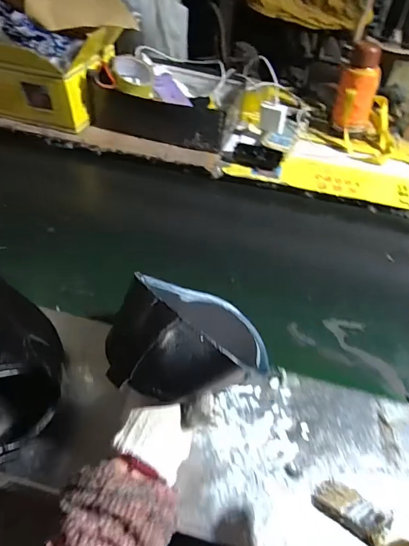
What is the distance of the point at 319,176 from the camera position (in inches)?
34.37

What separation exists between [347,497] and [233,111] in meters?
0.81

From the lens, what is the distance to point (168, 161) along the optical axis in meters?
0.89

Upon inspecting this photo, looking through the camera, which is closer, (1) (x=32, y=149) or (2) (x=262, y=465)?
(2) (x=262, y=465)

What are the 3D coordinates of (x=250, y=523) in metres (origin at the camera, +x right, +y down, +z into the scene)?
(0.048, 0.263, 0.406)

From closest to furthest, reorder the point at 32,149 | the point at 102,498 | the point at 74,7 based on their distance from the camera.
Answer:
the point at 102,498 < the point at 74,7 < the point at 32,149

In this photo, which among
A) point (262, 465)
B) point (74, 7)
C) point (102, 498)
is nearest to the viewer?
point (102, 498)

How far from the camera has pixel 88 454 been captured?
0.49 metres

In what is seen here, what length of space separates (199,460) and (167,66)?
92.5 centimetres

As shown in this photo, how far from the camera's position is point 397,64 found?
3.768 ft

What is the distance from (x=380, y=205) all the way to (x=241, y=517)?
2.254 feet

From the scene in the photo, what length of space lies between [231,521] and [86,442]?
0.21m

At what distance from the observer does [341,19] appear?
2.00 metres

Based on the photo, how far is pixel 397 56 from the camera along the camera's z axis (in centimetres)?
99.2

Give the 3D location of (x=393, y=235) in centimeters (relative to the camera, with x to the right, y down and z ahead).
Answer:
(36.9, -7.3, 74.7)

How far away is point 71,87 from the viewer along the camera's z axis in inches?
34.25

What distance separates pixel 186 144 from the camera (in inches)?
35.95

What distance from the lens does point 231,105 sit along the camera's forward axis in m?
0.89

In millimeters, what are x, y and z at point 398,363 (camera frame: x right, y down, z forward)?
(296, 138, 583)

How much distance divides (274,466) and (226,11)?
230.9 centimetres

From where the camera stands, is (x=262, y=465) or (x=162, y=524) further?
(x=262, y=465)

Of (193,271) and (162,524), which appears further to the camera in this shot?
(193,271)

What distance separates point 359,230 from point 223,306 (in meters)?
0.36
